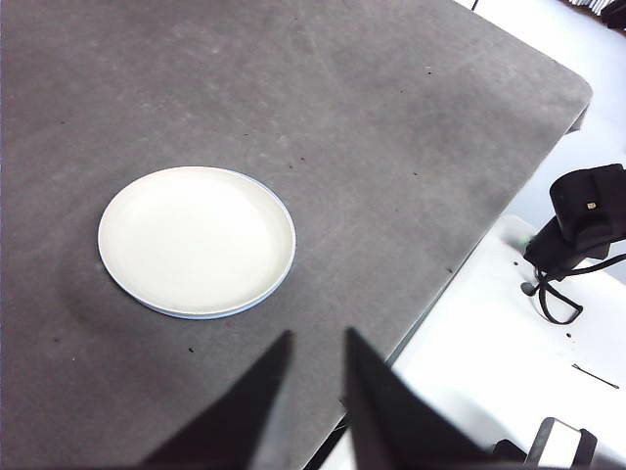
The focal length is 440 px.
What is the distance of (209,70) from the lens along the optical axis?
0.685 m

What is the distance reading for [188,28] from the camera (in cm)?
73.4

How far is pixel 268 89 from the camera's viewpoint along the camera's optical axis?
68.8cm

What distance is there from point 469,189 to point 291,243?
29.5 cm

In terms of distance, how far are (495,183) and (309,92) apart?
1.047ft

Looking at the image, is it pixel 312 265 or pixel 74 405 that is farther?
pixel 312 265

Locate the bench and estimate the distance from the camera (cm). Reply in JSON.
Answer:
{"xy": [391, 117], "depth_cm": 71.1}

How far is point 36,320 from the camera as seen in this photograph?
425 mm

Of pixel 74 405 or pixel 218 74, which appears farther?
pixel 218 74

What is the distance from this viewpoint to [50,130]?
55.9 cm

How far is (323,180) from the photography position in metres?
0.602

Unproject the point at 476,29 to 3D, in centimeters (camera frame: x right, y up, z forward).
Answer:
(32.5, 42.7, 92.7)

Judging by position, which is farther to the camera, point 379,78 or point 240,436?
point 379,78

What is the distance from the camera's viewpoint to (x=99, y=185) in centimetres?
52.7

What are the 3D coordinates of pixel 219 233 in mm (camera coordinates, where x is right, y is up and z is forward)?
(-117, 2, 514)

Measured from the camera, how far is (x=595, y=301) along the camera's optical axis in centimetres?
57.2

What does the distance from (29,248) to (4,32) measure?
0.389 metres

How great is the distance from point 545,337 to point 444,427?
1.712 feet
